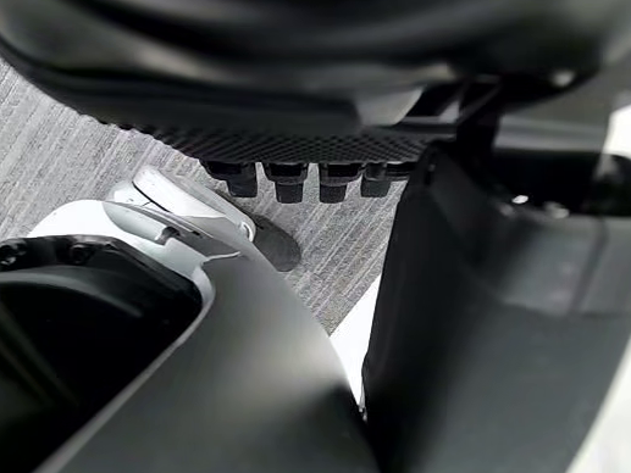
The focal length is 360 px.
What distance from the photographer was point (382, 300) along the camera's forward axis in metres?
0.072

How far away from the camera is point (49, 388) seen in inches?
2.38

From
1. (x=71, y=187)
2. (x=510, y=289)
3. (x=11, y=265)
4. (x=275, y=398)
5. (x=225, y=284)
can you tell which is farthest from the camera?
(x=71, y=187)

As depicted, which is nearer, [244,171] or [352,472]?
[352,472]

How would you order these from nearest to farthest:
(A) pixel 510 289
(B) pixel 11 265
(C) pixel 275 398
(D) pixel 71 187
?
1. (A) pixel 510 289
2. (C) pixel 275 398
3. (B) pixel 11 265
4. (D) pixel 71 187

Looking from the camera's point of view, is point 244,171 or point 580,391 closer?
point 580,391

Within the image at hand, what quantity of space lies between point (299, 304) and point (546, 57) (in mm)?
77

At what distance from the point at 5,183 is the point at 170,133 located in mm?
635

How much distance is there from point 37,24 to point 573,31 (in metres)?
0.065

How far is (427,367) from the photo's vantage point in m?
0.053

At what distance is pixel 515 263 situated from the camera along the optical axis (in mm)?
42

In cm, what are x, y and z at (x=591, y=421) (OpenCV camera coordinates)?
(3.7, 2.5, 4.8)

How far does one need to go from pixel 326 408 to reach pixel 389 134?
5.2 cm

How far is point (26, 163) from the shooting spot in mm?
528

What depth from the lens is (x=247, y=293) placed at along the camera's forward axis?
8.9cm

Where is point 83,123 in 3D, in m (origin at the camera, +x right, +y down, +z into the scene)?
(-0.335, -0.162, 0.525)

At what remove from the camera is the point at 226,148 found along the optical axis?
7.8cm

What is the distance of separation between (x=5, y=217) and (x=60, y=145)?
142mm

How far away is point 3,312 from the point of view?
0.068m

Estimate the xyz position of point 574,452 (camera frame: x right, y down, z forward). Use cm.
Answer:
(3.7, 3.1, 5.0)

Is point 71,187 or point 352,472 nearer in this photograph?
point 352,472

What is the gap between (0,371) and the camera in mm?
59

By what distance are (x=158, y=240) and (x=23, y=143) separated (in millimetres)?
518
